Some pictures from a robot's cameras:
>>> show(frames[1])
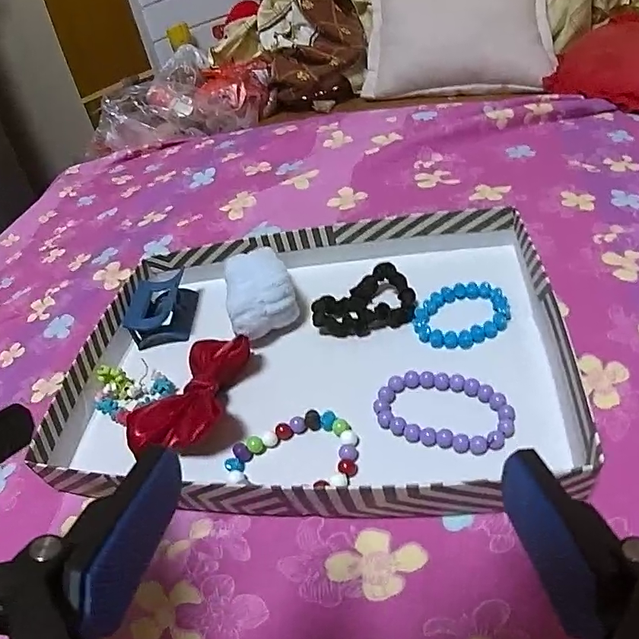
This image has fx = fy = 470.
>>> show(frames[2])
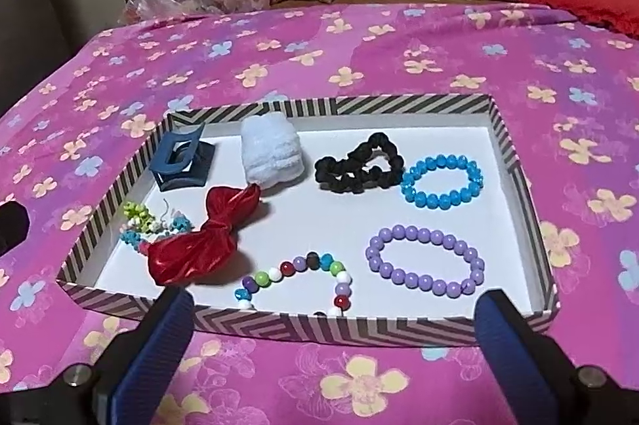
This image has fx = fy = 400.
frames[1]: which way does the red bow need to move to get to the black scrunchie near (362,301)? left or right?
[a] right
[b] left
[a]
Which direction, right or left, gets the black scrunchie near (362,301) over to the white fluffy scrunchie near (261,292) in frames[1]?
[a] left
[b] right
[a]
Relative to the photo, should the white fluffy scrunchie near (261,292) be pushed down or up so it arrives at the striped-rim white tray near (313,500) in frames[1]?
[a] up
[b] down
[b]
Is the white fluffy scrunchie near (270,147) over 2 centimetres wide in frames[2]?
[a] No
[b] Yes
[b]
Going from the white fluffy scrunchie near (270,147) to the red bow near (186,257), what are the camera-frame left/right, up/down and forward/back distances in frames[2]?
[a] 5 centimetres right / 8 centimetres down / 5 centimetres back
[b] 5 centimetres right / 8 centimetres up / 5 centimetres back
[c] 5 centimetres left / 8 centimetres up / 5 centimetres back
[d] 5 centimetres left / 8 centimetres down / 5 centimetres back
[d]
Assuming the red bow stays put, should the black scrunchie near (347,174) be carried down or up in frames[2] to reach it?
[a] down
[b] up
[a]
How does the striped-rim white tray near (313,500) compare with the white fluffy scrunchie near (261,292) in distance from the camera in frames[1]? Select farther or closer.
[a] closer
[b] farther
[a]
